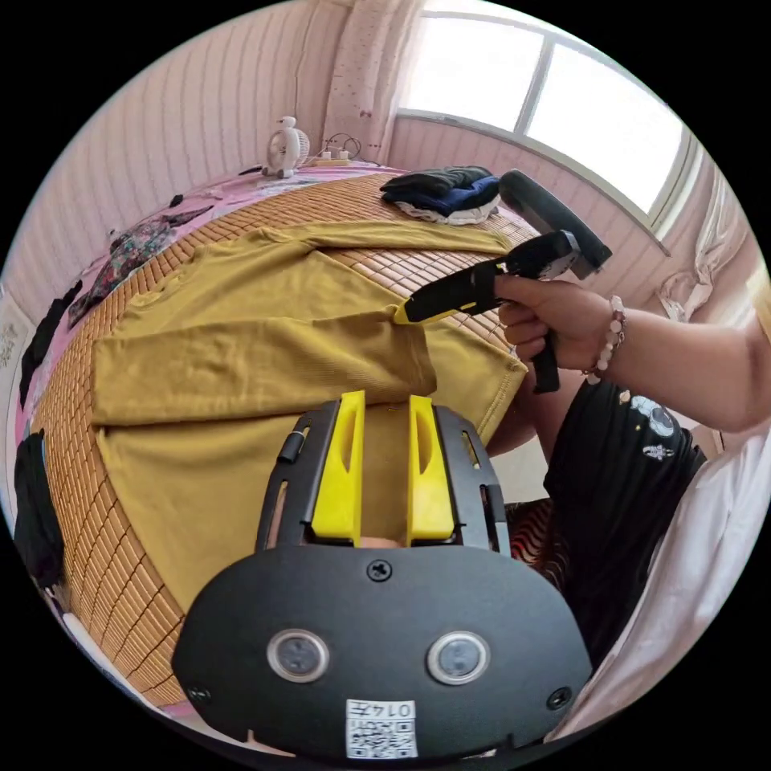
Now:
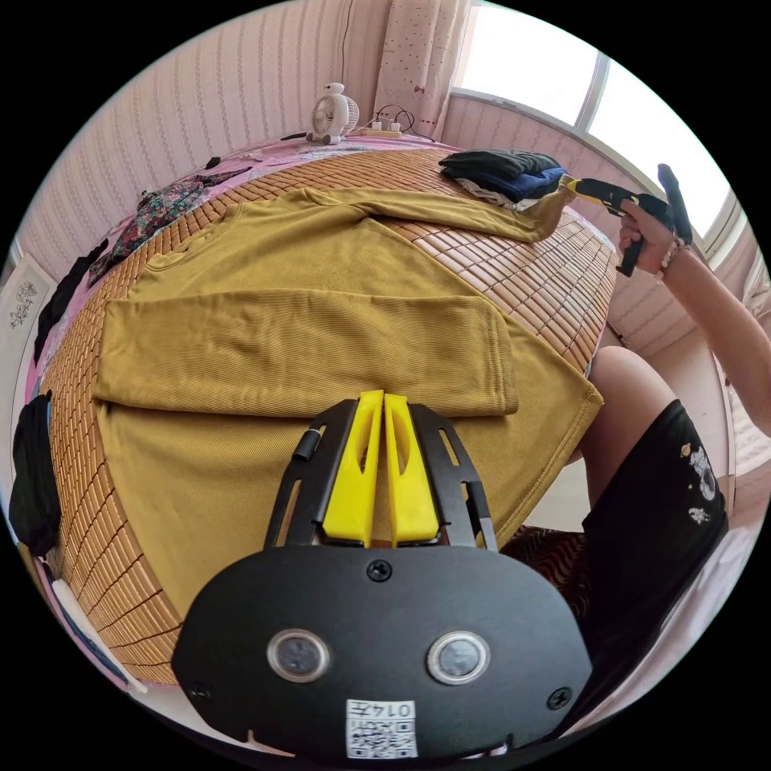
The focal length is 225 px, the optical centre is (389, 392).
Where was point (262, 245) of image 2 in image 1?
[227, 283]
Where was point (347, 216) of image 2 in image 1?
[297, 251]
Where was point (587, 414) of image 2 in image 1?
[512, 381]
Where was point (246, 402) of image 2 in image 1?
[220, 408]
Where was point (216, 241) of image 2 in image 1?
[188, 280]
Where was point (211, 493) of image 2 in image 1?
[197, 481]
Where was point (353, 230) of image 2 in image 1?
[302, 263]
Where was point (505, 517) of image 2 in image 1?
hidden
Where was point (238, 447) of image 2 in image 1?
[218, 441]
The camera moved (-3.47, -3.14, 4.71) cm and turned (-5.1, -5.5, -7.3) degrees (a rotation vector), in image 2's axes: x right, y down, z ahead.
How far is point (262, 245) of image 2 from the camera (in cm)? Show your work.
In image 1: (227, 283)
Lens distortion: too large to triangulate
Depth ~ 23.7 cm
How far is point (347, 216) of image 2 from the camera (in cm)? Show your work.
In image 1: (297, 251)
Lens distortion: too large to triangulate
Depth ~ 26.1 cm
